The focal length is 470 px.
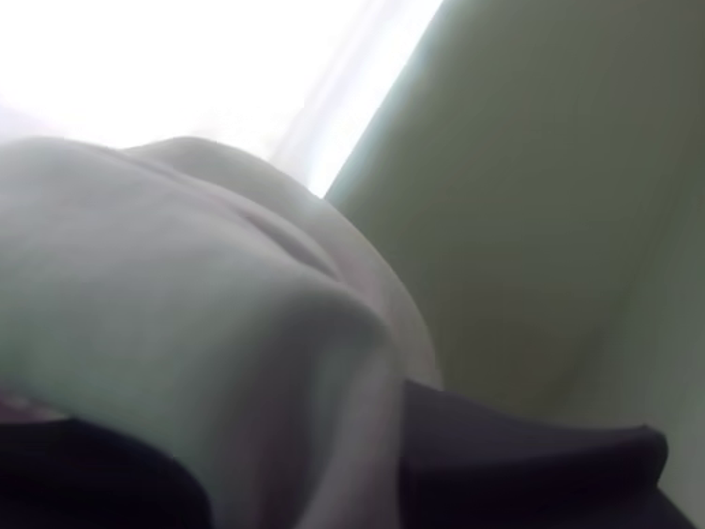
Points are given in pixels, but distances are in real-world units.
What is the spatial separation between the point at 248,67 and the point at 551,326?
79.6 centimetres

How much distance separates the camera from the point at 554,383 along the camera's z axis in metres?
1.084

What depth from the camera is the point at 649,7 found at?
638 mm

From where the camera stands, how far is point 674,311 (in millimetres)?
928

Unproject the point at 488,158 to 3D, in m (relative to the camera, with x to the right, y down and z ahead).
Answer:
(0.205, -0.155, 0.666)

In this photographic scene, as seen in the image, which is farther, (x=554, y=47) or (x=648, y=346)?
(x=648, y=346)

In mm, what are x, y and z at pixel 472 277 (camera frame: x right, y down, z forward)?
(202, 23, 773)

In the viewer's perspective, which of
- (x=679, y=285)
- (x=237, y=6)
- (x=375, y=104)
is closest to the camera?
(x=237, y=6)

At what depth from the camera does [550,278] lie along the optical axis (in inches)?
33.88

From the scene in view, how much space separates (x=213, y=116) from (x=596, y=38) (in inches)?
24.17

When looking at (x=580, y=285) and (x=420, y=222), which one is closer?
(x=420, y=222)

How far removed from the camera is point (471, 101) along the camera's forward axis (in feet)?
1.984

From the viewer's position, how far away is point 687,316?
0.901 metres

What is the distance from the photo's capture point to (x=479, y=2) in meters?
0.533

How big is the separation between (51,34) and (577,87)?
75.0 cm

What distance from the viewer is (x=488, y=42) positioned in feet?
1.866

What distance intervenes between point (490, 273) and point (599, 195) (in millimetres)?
277

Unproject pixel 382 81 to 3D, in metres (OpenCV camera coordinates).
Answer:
(0.042, -0.234, 0.569)

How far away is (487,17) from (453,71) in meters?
0.094

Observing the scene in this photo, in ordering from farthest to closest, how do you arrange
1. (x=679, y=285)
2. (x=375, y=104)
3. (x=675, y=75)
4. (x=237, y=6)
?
(x=679, y=285) > (x=675, y=75) > (x=375, y=104) > (x=237, y=6)

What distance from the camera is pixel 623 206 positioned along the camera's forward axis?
85.2cm

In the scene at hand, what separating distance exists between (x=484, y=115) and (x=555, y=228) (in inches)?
11.38

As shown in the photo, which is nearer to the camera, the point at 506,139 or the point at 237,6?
the point at 237,6
